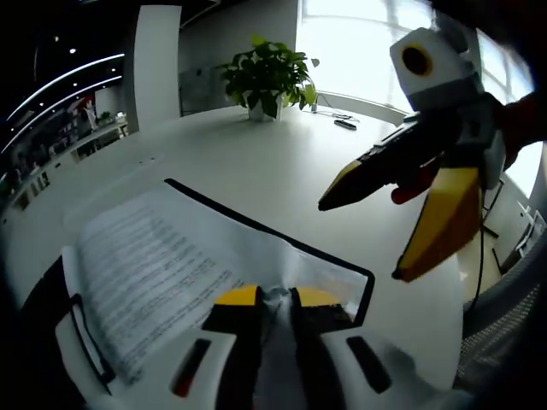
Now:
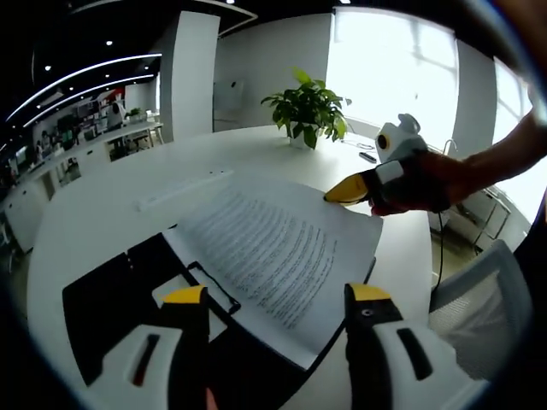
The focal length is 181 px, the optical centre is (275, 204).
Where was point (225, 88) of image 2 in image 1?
[191, 78]
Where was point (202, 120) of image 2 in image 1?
[170, 113]
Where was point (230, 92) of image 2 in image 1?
[196, 81]
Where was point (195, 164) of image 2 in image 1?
[130, 156]
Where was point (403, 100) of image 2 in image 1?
[381, 71]
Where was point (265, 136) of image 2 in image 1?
[223, 115]
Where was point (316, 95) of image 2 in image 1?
[274, 56]
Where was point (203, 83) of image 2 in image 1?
[168, 75]
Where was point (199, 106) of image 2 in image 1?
[165, 99]
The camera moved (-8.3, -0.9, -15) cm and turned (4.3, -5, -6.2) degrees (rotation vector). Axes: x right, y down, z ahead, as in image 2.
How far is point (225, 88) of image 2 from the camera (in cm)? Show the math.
Match in image 1: (191, 78)
Lens distortion: too large to triangulate
Depth: about 277.3 cm
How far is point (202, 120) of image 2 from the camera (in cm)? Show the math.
Match in image 1: (170, 113)
Lens distortion: too large to triangulate
Depth: about 257.6 cm
